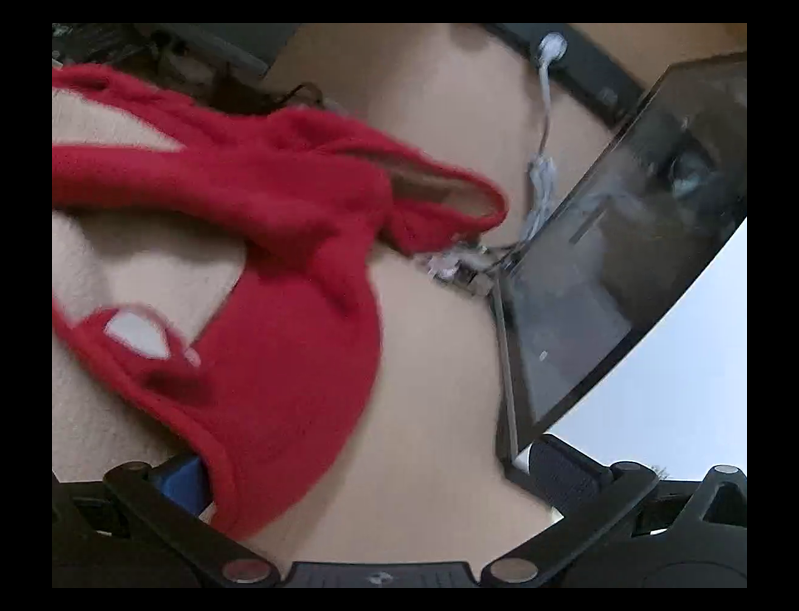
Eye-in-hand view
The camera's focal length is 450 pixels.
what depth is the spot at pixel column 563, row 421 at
0.277 m

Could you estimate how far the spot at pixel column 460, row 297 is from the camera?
0.587 m

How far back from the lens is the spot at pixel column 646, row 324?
0.251 m

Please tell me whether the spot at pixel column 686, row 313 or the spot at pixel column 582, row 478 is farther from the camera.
the spot at pixel column 686, row 313

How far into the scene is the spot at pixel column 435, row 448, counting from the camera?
0.346 m

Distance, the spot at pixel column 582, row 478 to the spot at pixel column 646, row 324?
0.194 m

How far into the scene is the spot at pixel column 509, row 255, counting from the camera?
0.644 m

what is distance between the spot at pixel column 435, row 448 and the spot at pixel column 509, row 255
0.375 m

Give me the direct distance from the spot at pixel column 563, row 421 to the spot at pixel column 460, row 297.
0.323 m

